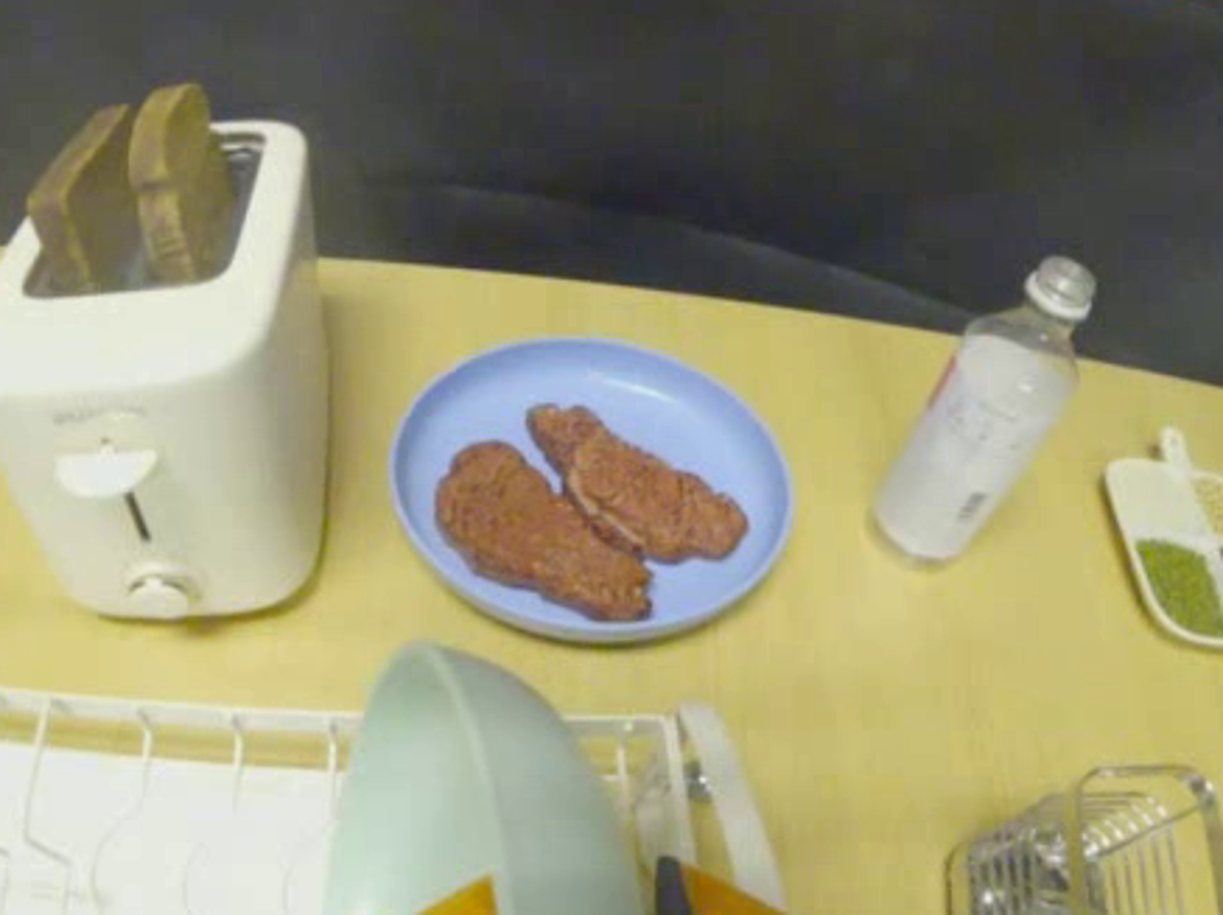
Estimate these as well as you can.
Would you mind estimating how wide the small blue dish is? 19.9 centimeters.
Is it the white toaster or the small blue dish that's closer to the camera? The white toaster.
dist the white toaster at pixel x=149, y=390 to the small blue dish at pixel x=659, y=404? 29.1 centimeters.
